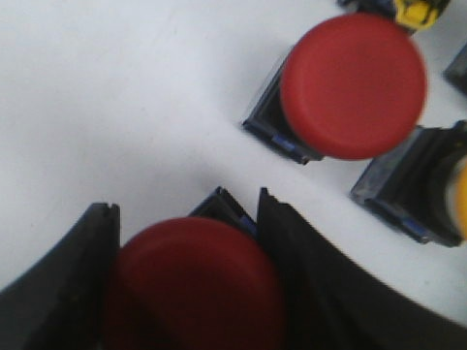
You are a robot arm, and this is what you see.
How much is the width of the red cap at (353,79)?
Approx. 3.8 centimeters.
